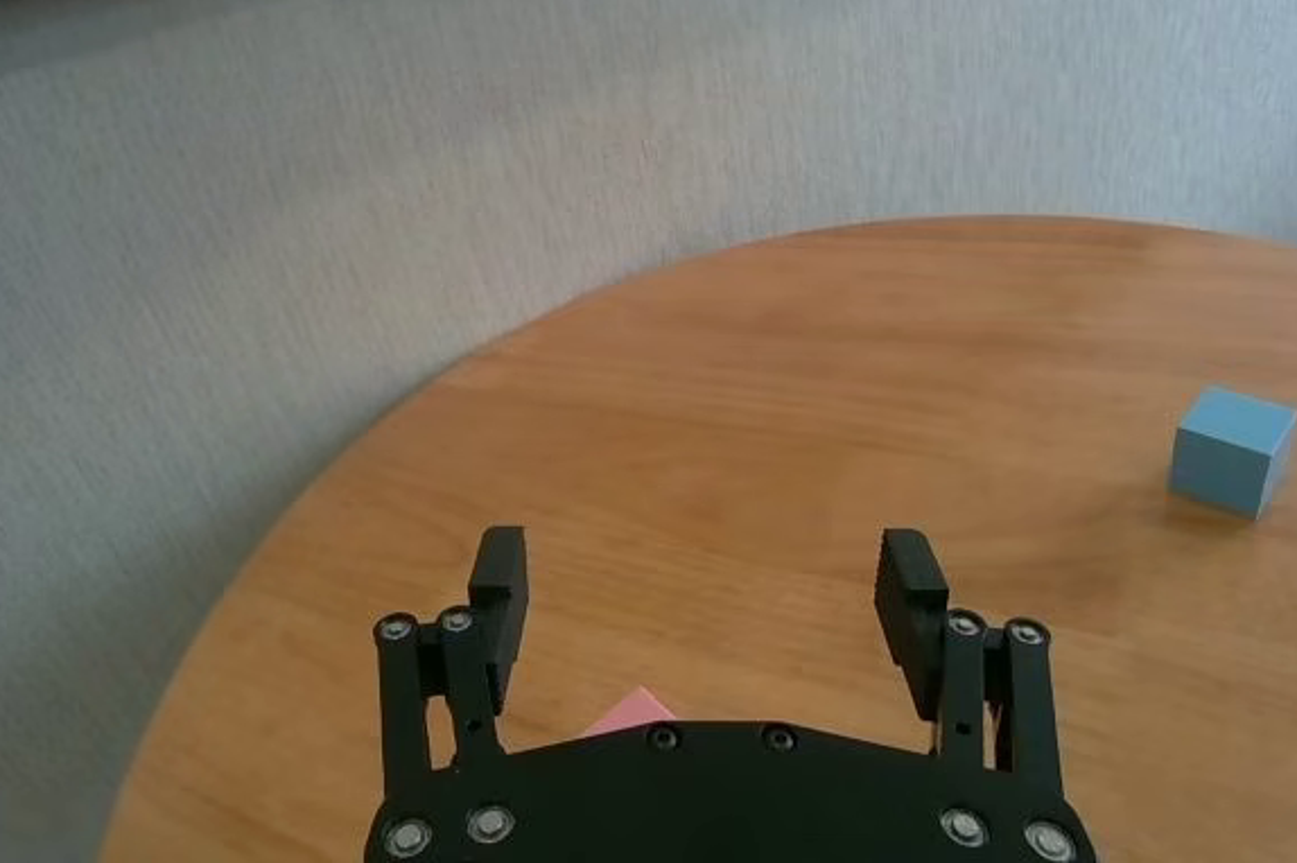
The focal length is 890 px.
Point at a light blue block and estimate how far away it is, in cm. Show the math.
Position in the image: (1232, 439)
Endpoints: (1213, 503), (1249, 396)
Apparent span = √((1249 - 1213)² + (503 - 396)²) = 113 px
Actual span ≈ 4.1 cm
Depth = focal length × actual span / apparent span = 890 × 4.1 / 113 = 32.3 cm
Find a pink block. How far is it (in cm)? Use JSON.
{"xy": [640, 705], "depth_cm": 25.9}
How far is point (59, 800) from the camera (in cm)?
46.4
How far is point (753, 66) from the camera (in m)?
0.575
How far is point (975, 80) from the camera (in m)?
0.709
